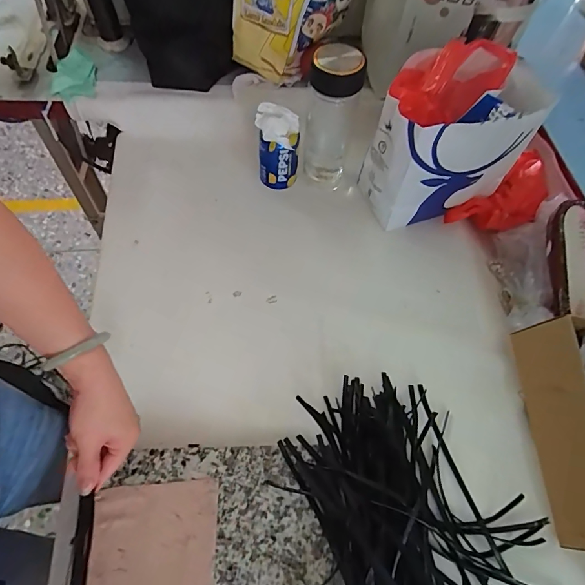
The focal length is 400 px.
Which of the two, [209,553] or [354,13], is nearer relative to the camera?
[209,553]

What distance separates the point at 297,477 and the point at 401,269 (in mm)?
350

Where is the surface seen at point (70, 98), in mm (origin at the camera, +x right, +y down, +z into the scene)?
(-399, -348, 721)

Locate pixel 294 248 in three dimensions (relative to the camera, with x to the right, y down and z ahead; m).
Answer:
(0.003, -0.072, 0.651)

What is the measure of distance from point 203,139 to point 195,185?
92 millimetres

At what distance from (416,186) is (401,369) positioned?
27.0 cm

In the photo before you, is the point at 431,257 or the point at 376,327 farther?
the point at 431,257

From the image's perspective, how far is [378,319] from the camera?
0.598 m

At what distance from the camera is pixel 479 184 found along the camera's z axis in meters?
0.640

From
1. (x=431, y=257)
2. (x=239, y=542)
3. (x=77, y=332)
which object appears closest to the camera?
(x=77, y=332)

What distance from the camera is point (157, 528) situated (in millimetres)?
443

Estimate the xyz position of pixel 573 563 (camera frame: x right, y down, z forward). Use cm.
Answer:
(32.1, 31.0, 46.0)

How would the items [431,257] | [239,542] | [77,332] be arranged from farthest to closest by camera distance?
[431,257], [239,542], [77,332]

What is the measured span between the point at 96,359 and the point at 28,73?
64.9cm

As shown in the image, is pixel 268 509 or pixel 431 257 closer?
pixel 268 509

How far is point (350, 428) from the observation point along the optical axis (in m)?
0.517

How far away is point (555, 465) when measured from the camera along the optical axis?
48.4cm

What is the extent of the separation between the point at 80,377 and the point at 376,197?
19.28 inches

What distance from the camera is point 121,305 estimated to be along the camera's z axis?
60.3 centimetres

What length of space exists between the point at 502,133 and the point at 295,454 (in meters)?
0.500

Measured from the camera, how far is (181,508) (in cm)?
45.2

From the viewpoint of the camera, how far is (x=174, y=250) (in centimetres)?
63.5

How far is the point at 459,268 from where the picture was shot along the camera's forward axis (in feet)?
2.162
